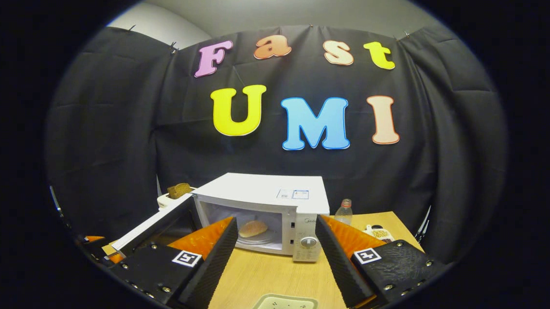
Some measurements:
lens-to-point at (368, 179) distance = 69 centimetres.
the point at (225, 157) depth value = 85 centimetres.
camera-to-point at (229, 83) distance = 81 centimetres.
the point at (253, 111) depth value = 79 centimetres.
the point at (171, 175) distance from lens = 80 centimetres.
